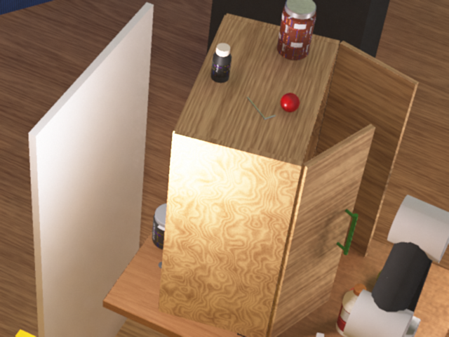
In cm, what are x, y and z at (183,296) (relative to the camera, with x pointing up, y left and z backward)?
(-31.6, 10.1, -266.7)

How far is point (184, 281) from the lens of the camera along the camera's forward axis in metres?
2.63

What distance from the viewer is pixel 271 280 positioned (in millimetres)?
2536

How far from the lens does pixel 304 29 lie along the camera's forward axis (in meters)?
2.42

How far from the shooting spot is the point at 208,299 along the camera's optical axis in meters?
2.65

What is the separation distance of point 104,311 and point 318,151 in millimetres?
994

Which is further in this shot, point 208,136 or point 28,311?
point 28,311

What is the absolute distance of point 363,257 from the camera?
2.93m

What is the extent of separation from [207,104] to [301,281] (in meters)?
0.53

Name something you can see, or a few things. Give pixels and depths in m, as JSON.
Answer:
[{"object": "jar", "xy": [296, 29], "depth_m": 2.421}]

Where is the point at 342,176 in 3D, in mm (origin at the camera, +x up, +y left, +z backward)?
(-18, -261, -2400)

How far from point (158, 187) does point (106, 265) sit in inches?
35.20

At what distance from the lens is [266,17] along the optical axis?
4.00m

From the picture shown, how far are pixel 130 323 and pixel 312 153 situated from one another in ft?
4.00

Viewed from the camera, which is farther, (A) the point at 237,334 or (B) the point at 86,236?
(B) the point at 86,236

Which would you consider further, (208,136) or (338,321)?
(338,321)

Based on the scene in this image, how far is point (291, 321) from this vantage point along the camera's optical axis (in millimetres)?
2720

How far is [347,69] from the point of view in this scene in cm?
258.5
